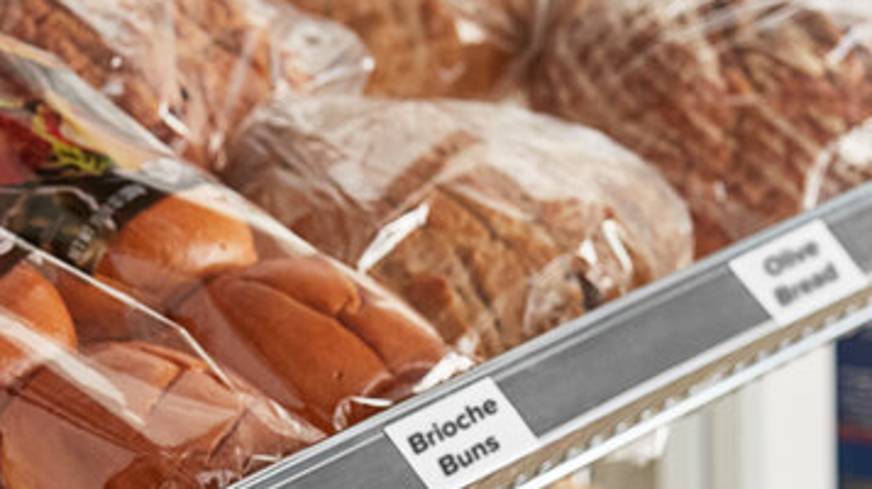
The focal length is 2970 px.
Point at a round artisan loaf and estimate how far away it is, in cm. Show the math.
Position in the image: (465, 209)
Edge pixels: (230, 150), (690, 257)
Span in pixels = √((690 - 230)² + (257 - 150)²) = 472 px
Actual span ≈ 20.1 cm
Distance from the camera = focal length · actual span / span in pixels = 2970 · 20.1 / 472 = 126.5 cm
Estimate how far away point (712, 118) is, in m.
1.38
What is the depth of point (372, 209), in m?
1.26
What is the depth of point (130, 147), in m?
1.22
